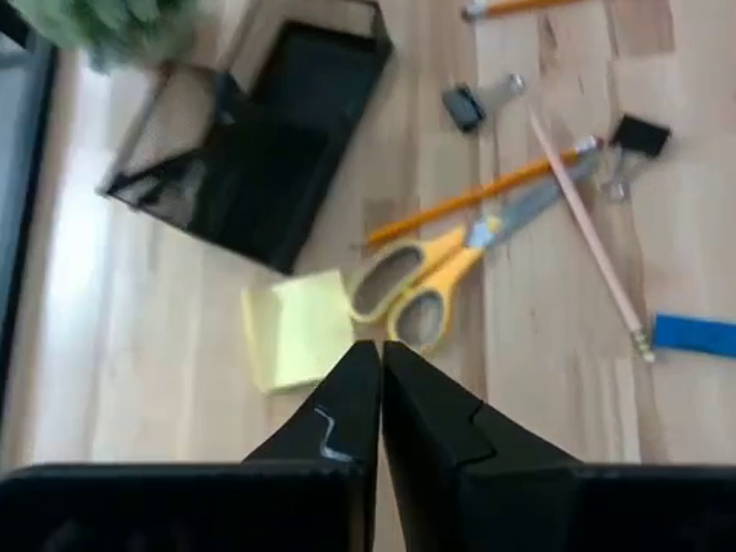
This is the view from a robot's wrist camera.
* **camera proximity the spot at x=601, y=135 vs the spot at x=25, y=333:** the spot at x=601, y=135
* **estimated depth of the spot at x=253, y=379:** 0.368 metres
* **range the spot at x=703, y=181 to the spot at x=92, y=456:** 0.486 metres
